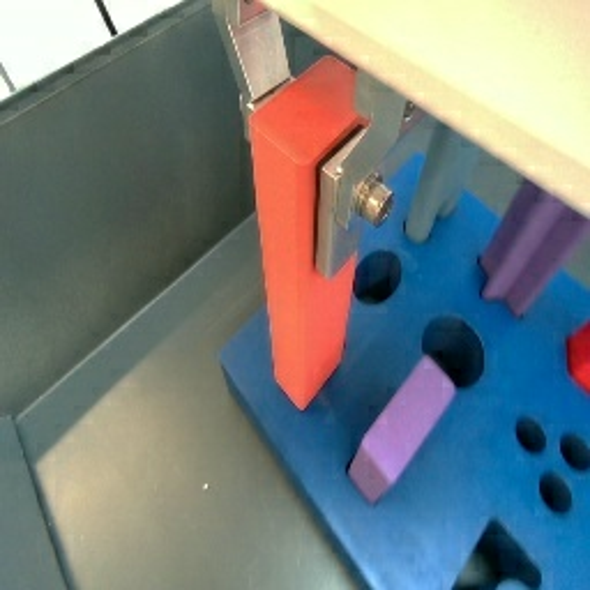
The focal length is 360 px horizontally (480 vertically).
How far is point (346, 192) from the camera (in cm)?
11.2
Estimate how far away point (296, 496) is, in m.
0.257
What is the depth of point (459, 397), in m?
0.235
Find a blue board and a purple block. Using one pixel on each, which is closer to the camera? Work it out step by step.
Blue board: pixel (471, 475), depth ~ 21.5 cm
Purple block: pixel (397, 434), depth ~ 17.5 cm
Compare the depths: 17.5 < 21.5
Closer to the camera: purple block
